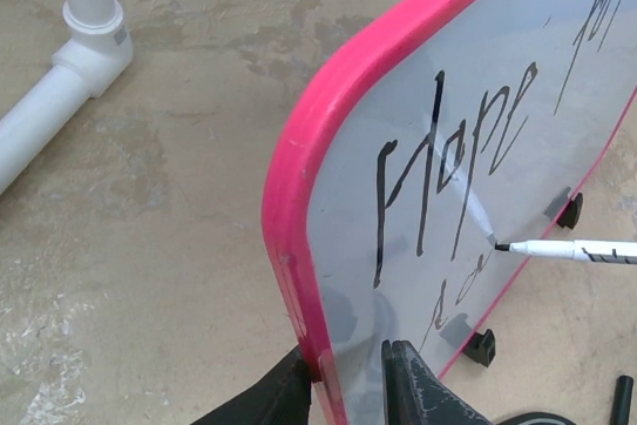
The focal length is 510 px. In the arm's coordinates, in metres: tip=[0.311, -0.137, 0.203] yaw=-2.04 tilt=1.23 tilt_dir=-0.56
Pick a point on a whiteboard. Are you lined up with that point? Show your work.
Whiteboard: at (472, 94)
Spot straight below the gripper: (354, 349)
Error right in the picture: about 0.011 m
Error up in the picture: about 0.046 m
Picture right, in the arm's axes = (cos(yaw), sin(yaw)) = (cos(-2.04), sin(-2.04)) = (-0.452, -0.892)
Picture up, in the arm's axes = (-sin(yaw), cos(yaw)) = (0.892, -0.452)
Move = error right * picture right + error up * picture up = 0.011 * (-0.452, -0.892) + 0.046 * (0.892, -0.452) = (0.036, -0.031) m
New position = tip + move = (0.311, -0.137) + (0.036, -0.031) = (0.347, -0.168) m
Length of the move = sqrt(0.036^2 + (-0.031)^2) = 0.048 m
Lined up (within 0.02 m)? 0.048 >= 0.02, so no
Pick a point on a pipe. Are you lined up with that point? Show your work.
Pipe: at (93, 59)
Spot straight below the gripper: (354, 349)
Error right in the picture: about -0.143 m
Error up in the picture: about 0.207 m
Picture right, in the arm's axes = (cos(yaw), sin(yaw)) = (cos(-2.04), sin(-2.04)) = (-0.452, -0.892)
Picture up, in the arm's axes = (-sin(yaw), cos(yaw)) = (0.892, -0.452)
Move = error right * picture right + error up * picture up = -0.143 * (-0.452, -0.892) + 0.207 * (0.892, -0.452) = (0.249, 0.034) m
New position = tip + move = (0.311, -0.137) + (0.249, 0.034) = (0.560, -0.103) m
Length of the move = sqrt(0.249^2 + 0.034^2) = 0.251 m
Lined up (within 0.02 m)? 0.251 >= 0.02, so no
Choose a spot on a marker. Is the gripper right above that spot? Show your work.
Marker: at (587, 250)
Spot straight below the gripper: (354, 349)
Error right in the picture: about 0.115 m
Error up in the picture: about 0.059 m
Picture right, in the arm's axes = (cos(yaw), sin(yaw)) = (cos(-2.04), sin(-2.04)) = (-0.452, -0.892)
Picture up, in the arm's axes = (-sin(yaw), cos(yaw)) = (0.892, -0.452)
Move = error right * picture right + error up * picture up = 0.115 * (-0.452, -0.892) + 0.059 * (0.892, -0.452) = (0.001, -0.129) m
New position = tip + move = (0.311, -0.137) + (0.001, -0.129) = (0.312, -0.266) m
Length of the move = sqrt(0.001^2 + (-0.129)^2) = 0.129 m
Lined up (within 0.02 m)? 0.129 >= 0.02, so no
